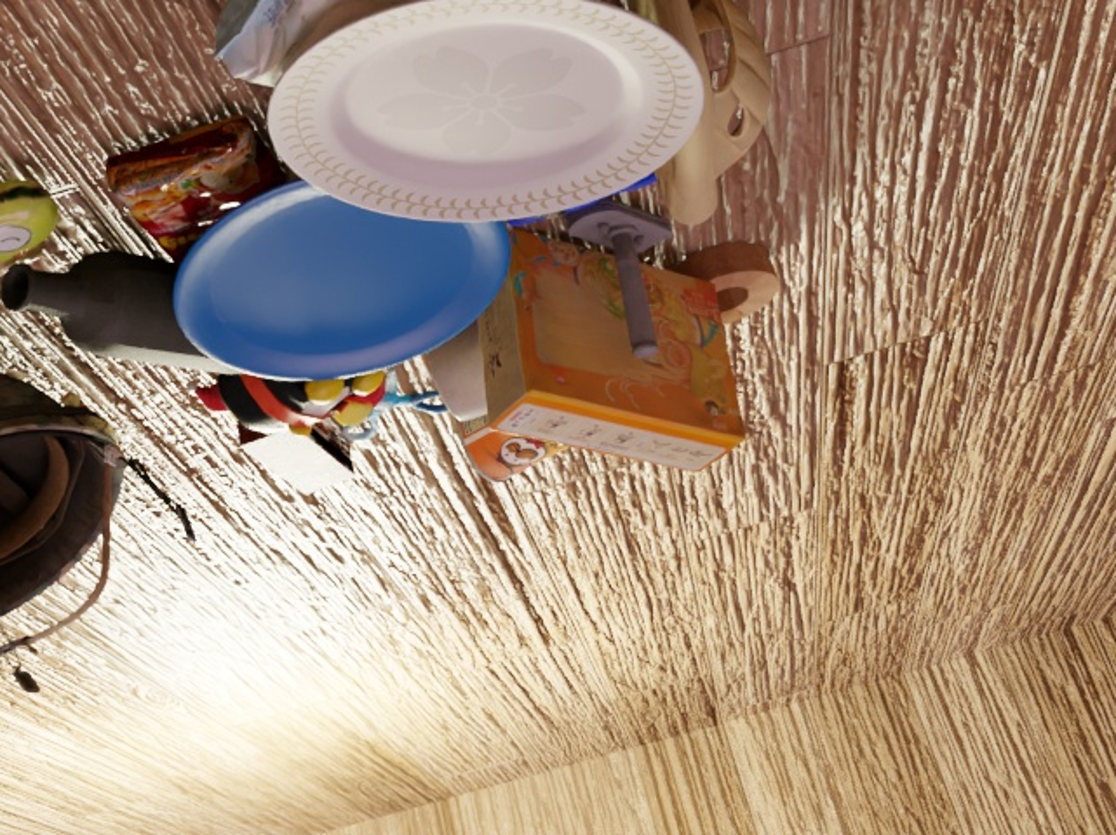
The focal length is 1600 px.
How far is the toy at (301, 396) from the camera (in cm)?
129.5
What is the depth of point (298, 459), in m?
1.389
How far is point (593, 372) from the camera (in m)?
1.179
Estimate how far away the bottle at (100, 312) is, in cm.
108.6
